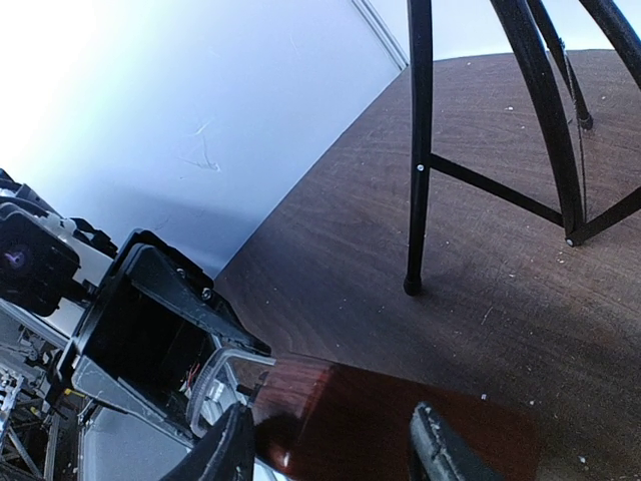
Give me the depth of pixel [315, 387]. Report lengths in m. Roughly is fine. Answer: 0.09 meters
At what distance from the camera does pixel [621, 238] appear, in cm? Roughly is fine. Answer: 22 centimeters
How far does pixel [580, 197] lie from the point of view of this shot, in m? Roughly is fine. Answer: 0.21 meters
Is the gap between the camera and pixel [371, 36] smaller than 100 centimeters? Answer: yep
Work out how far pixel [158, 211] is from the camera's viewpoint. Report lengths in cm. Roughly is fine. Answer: 61 centimeters
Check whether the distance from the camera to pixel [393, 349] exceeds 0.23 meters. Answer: yep
